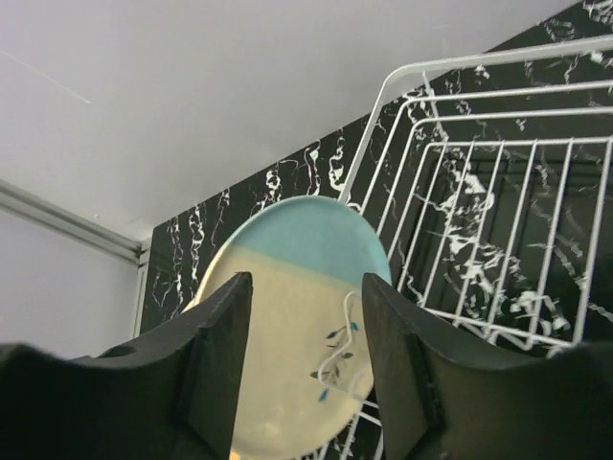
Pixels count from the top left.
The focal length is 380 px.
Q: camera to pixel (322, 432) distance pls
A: roughly 31.2 cm
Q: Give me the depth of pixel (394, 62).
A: roughly 47.5 cm
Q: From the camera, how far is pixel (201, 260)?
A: roughly 58.5 cm
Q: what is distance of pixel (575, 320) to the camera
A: roughly 30.3 cm
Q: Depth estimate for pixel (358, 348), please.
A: roughly 34.6 cm
